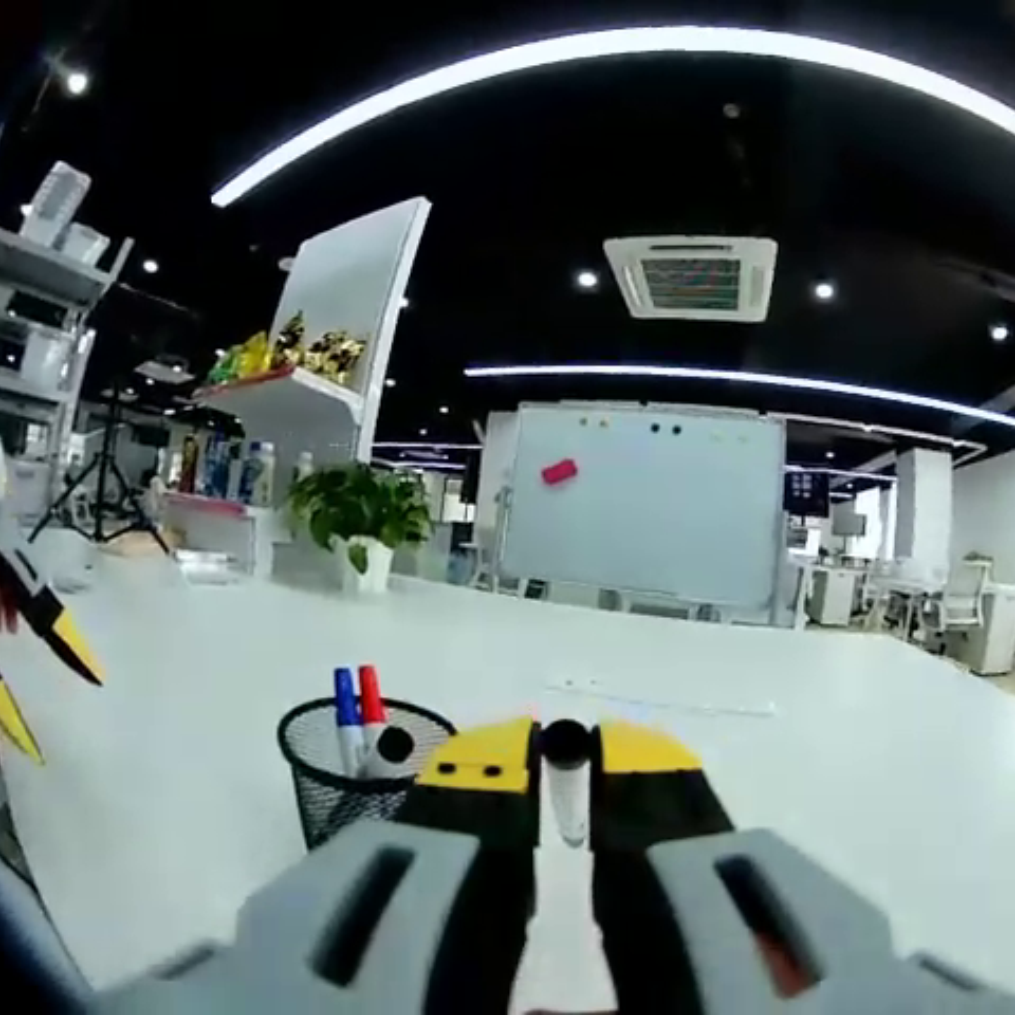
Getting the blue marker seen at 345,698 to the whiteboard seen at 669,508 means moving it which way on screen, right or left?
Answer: right
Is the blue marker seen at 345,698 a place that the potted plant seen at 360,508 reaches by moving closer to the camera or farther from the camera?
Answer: closer
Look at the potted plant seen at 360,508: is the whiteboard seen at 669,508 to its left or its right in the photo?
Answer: right
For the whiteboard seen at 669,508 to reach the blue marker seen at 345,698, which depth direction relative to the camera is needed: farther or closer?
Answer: closer
